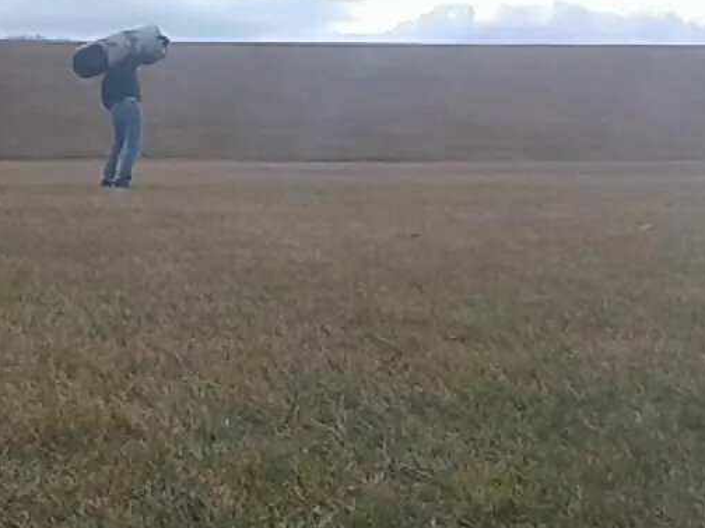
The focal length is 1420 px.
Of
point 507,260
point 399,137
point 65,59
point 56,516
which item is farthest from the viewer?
point 65,59

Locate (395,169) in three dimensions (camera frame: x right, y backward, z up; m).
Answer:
(0.76, -26.20, 1.72)

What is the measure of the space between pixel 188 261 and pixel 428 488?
4.59 metres

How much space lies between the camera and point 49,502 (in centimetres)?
332

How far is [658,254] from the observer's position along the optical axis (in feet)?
29.3

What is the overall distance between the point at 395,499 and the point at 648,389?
1515mm

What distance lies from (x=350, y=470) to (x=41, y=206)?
9031 mm

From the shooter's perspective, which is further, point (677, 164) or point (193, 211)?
point (677, 164)

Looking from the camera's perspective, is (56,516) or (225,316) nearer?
(56,516)

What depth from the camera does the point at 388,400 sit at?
444 cm

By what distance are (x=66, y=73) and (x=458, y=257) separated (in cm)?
3982

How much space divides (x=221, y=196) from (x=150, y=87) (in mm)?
31671

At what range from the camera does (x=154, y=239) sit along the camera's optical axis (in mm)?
9215

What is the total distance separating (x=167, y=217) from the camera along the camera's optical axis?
11.2 metres

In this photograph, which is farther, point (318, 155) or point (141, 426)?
point (318, 155)

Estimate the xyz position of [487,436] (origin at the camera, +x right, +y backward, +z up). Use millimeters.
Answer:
(380, -4037, -489)

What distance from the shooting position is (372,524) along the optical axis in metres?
3.26

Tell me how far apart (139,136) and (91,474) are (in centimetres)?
1273

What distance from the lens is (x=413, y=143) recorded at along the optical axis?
123ft

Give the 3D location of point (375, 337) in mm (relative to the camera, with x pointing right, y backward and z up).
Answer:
(88, -5543, -286)

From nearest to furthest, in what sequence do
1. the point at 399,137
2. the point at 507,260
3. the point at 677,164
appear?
the point at 507,260, the point at 677,164, the point at 399,137

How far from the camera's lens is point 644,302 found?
6.68 meters

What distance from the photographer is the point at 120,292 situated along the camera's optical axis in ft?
21.8
